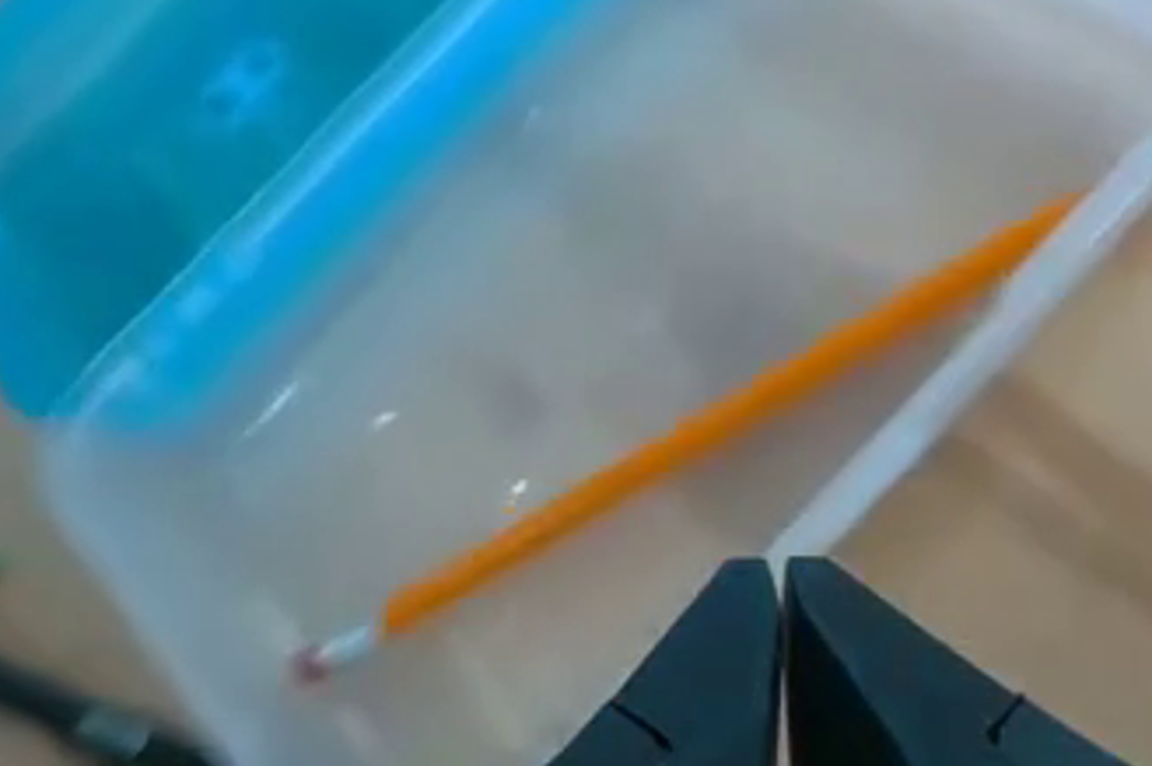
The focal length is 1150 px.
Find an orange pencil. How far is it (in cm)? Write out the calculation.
Location: (733, 414)
Endpoints: (300, 674), (1066, 216)
Size in the image = sqrt((1066 - 300)**2 + (674 - 216)**2) = 892 px
Real size ~ 17.7 cm
Distance from the camera = focal length * real size / size in the image = 1150 * 17.7 / 892 = 22.8 cm
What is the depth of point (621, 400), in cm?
23.1
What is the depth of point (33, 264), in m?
0.294
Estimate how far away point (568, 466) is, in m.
0.230
